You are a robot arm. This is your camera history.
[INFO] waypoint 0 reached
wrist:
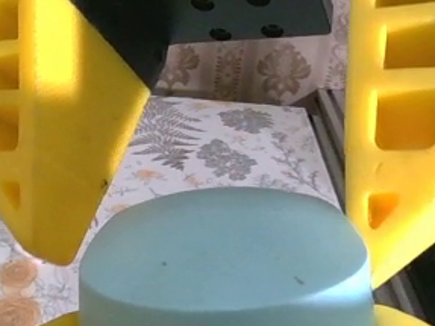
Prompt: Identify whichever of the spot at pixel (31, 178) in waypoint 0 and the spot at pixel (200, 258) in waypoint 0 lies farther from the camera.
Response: the spot at pixel (31, 178) in waypoint 0

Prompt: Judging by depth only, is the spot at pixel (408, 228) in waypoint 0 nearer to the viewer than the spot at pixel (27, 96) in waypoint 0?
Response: yes

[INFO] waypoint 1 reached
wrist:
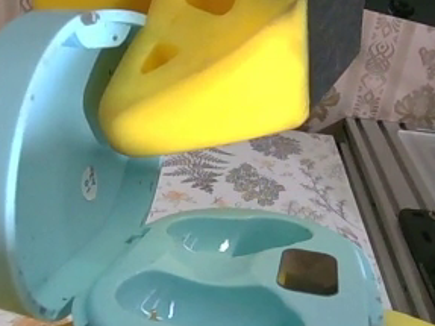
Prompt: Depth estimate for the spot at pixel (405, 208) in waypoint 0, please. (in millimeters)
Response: 95 mm

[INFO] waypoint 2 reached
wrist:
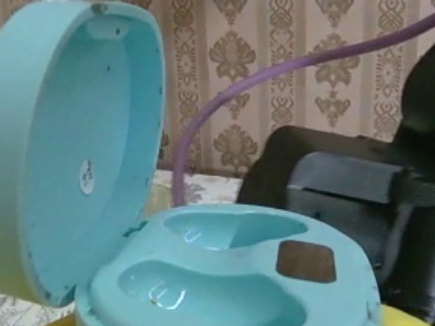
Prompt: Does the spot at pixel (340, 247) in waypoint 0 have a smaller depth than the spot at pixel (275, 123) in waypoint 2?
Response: yes

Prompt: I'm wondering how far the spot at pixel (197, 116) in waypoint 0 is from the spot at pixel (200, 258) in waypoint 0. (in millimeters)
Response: 587 mm

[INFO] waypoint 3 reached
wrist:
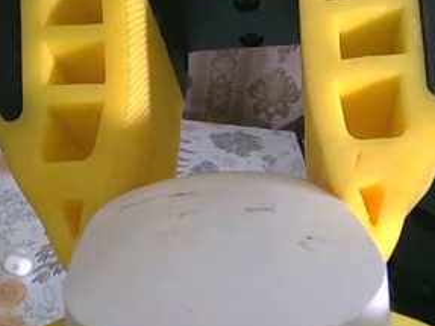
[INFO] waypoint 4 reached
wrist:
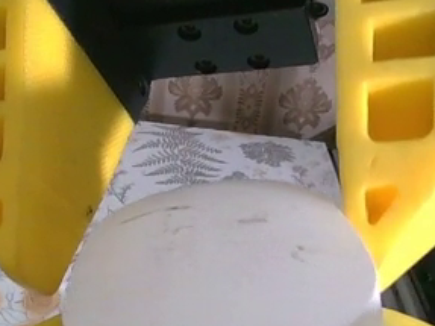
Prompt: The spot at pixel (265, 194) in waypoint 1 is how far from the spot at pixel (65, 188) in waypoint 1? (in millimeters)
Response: 499 mm

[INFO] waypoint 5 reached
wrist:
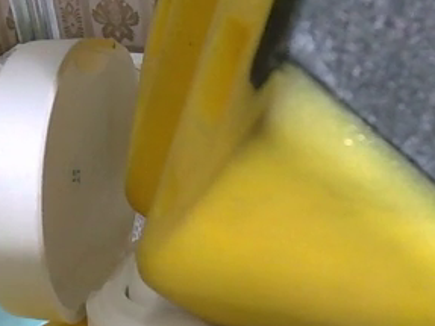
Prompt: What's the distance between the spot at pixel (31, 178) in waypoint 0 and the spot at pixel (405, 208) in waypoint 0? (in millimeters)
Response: 73 mm

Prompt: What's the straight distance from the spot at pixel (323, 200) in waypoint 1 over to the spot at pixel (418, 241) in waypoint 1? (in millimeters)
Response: 98 mm

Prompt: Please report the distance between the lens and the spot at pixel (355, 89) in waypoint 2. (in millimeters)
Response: 774 mm

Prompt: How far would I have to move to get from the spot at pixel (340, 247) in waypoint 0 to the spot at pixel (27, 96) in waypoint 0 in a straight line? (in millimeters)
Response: 76 mm

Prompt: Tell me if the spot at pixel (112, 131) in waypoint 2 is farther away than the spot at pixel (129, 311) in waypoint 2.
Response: yes

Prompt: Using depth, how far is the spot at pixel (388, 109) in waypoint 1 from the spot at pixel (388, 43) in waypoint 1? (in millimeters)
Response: 90 mm

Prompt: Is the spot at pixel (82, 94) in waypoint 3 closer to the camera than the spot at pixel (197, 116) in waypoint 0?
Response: yes

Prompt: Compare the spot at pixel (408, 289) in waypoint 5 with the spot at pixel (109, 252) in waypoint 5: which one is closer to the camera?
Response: the spot at pixel (408, 289) in waypoint 5

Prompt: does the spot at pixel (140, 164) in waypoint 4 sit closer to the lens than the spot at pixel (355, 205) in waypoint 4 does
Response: no

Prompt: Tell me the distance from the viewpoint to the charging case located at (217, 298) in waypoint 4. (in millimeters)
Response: 66 mm

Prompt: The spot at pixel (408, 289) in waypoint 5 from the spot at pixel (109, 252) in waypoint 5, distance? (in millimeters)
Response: 54 mm

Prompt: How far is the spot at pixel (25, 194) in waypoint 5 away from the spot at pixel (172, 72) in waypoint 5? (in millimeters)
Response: 27 mm

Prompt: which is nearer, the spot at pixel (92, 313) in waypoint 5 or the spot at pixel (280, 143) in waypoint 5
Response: the spot at pixel (280, 143) in waypoint 5

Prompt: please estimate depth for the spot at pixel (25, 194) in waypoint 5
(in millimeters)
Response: 66 mm

